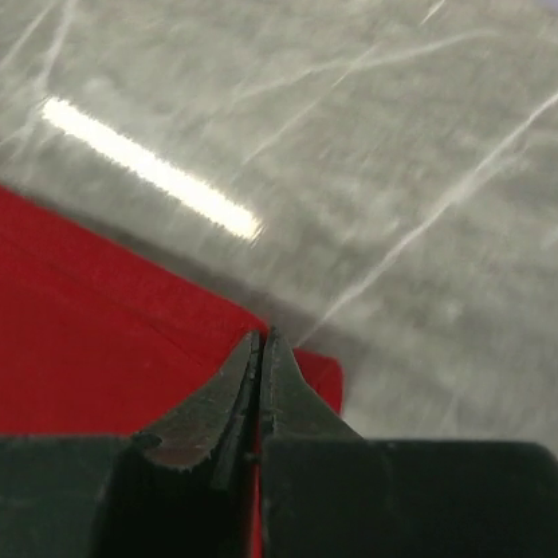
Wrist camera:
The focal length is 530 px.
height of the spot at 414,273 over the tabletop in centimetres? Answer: About 0.0 centimetres.
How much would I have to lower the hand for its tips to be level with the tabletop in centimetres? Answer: About 9.2 centimetres.
